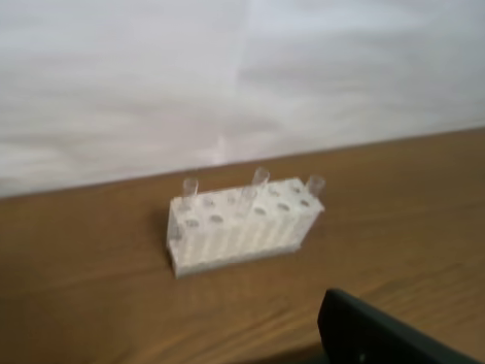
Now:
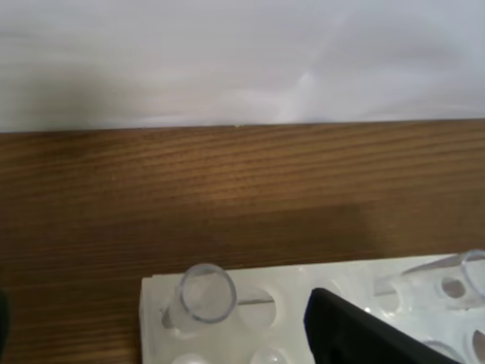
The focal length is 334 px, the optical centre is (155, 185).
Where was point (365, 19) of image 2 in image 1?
[237, 115]
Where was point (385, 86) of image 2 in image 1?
[260, 141]
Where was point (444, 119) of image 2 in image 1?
[298, 154]
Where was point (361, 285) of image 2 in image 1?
[245, 198]
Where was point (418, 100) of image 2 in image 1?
[280, 146]
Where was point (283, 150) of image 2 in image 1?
[221, 177]
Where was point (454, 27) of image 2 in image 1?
[274, 114]
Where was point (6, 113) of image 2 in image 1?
[85, 175]
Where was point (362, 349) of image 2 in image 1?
on the gripper
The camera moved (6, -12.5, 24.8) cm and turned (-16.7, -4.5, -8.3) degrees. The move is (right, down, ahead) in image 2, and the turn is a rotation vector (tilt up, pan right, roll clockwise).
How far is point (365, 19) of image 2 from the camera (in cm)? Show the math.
In image 1: (237, 115)
Lens distortion: small
With the camera's turn undone = (237, 115) rotated by (16.7, 4.5, 8.3) degrees = (295, 17)
Disparity in x = 295 - 365 = -70 px
Pixels from centre = 295 - 155 = 140 px
Depth = (focal length * move right - pixels from centre * move ahead) / disparity = (334 * 6 - 140 * 24.8) / (-70) = (2004 - 3472) / (-70) = -1468 / (-70) = 21.0 cm
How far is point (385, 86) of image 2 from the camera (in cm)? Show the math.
In image 1: (260, 141)
Lens distortion: small
With the camera's turn undone = (260, 141) rotated by (16.7, 4.5, 8.3) degrees = (313, 52)
Disparity in x = 313 - 385 = -72 px
Pixels from centre = 313 - 155 = 158 px
Depth = (focal length * move right - pixels from centre * move ahead) / disparity = (334 * 6 - 158 * 24.8) / (-72) = (2004 - 3918.4) / (-72) = -1914.4 / (-72) = 26.6 cm
